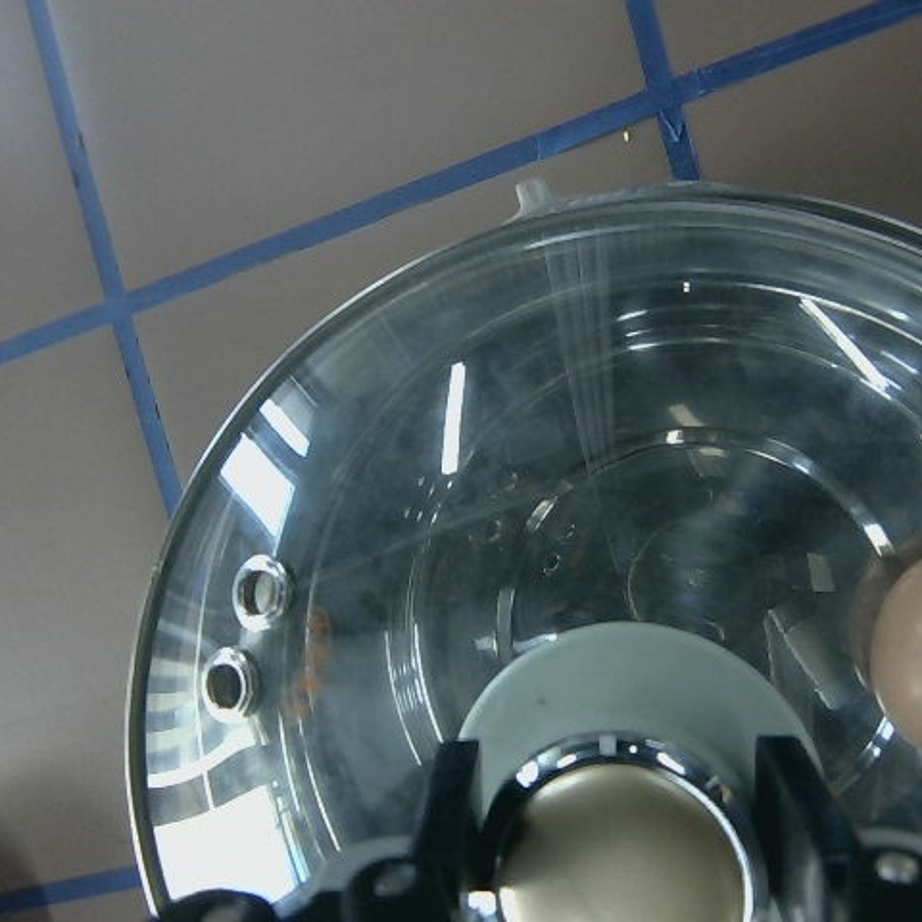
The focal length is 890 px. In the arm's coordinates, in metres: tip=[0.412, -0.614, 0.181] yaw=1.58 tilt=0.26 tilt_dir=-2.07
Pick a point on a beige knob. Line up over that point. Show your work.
Beige knob: pixel (615, 846)
Spot straight below the gripper: (617, 788)
Error right in the picture ≈ 0.003 m
Error up in the picture ≈ -0.001 m
Picture right, in the arm's axes = (cos(yaw), sin(yaw)) = (cos(1.58), sin(1.58)) = (-0.009, 1.000)
Picture up, in the arm's axes = (-sin(yaw), cos(yaw)) = (-1.000, -0.009)
Move = error right × picture right + error up × picture up = 0.003 × (-0.009, 1.000) + (-0.001) × (-1.000, -0.009) = (0.001, 0.003) m
New position = tip + move = (0.412, -0.614) + (0.001, 0.003) = (0.413, -0.611) m
Length of the move = √(0.001² + 0.003²) = 0.003 m
Lined up already (within 0.02 m)? 0.003 < 0.02, so yes
